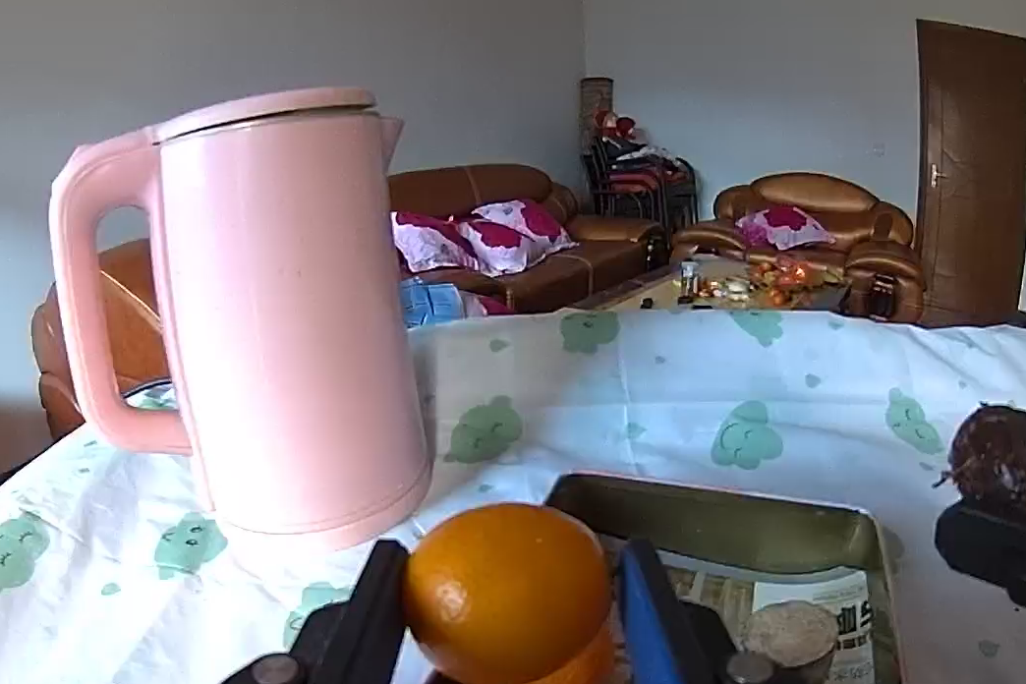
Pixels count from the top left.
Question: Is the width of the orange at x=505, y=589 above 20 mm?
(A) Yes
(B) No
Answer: A

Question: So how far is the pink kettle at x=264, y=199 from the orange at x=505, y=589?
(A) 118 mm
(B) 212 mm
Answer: B

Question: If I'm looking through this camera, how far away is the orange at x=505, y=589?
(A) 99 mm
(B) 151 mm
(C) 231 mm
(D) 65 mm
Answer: A

